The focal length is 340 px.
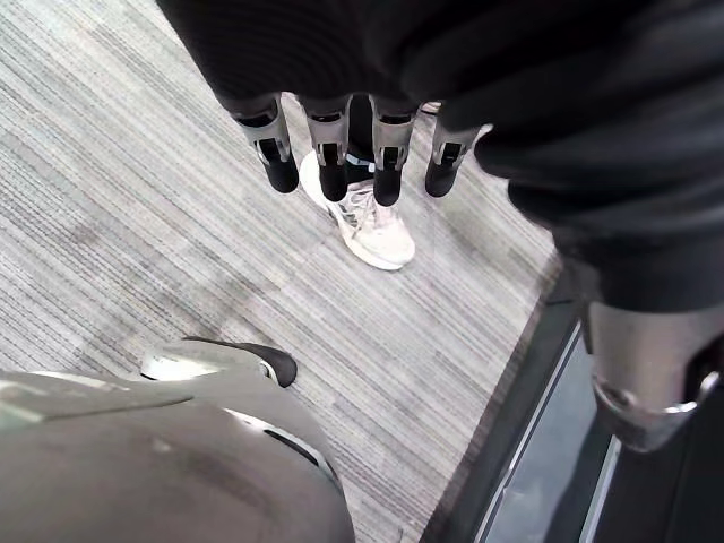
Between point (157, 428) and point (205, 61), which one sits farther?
point (157, 428)

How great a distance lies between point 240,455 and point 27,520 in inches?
2.69

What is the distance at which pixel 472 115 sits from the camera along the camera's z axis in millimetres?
66

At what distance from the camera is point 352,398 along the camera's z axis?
596 millimetres

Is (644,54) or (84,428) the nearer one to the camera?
(644,54)

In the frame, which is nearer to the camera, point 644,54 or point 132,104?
point 644,54

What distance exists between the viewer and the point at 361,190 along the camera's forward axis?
1.877 ft

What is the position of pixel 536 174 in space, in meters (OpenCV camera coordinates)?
(0.030, -0.020, 0.063)

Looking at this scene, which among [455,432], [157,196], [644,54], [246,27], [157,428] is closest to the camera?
[644,54]

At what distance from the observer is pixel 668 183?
0.054m

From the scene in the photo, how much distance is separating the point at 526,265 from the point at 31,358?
0.886m

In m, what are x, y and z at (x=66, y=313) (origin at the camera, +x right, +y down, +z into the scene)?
(-0.438, 0.046, 0.494)

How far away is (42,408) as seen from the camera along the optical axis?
107 mm

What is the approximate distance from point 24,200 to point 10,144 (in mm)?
97

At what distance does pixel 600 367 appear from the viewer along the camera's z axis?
86mm

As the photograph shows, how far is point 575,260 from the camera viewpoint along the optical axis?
0.241 ft

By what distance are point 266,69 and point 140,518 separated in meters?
0.113

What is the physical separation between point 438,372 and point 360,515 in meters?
0.269

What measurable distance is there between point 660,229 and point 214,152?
0.683m

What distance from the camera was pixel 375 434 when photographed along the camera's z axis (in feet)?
1.952

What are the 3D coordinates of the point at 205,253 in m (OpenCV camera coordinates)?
(-0.276, -0.046, 0.571)

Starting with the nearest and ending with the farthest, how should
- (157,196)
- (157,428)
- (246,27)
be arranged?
(246,27)
(157,428)
(157,196)

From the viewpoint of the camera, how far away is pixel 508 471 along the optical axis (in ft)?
1.724
